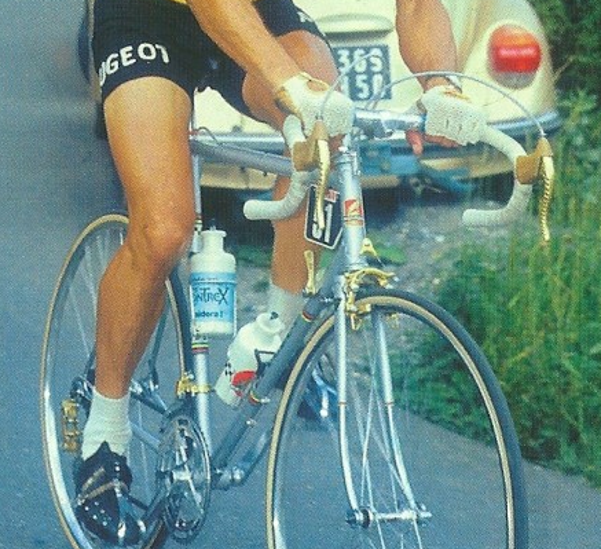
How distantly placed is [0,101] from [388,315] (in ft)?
33.8

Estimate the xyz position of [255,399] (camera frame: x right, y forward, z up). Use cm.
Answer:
(-10, 450, -28)

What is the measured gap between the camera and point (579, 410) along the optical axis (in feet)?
22.7

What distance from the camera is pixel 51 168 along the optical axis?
11551mm

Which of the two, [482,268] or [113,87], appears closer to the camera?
[113,87]

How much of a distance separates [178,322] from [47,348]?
2.55 feet

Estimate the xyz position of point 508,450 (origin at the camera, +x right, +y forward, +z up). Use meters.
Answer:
(0.39, 3.75, -0.33)

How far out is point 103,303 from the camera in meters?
4.94

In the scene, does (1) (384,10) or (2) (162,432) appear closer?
(2) (162,432)

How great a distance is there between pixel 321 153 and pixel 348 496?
0.73 meters

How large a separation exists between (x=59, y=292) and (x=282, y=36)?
1.01 meters

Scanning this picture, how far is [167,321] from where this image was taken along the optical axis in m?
5.02

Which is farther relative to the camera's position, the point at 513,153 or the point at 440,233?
the point at 440,233

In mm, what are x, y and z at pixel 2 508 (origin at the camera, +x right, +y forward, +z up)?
(-872, 5786, -684)

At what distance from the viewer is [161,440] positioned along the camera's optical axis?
492 cm

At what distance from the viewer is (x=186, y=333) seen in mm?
4927

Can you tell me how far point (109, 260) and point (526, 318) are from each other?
102 inches

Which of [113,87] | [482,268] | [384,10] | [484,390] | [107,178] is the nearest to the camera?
[484,390]

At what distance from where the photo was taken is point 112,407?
502cm

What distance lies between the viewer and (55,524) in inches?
224

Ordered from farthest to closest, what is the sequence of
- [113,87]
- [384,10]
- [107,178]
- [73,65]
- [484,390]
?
[73,65] → [107,178] → [384,10] → [113,87] → [484,390]

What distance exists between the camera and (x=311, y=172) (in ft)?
13.5

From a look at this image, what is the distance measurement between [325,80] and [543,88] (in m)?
4.93
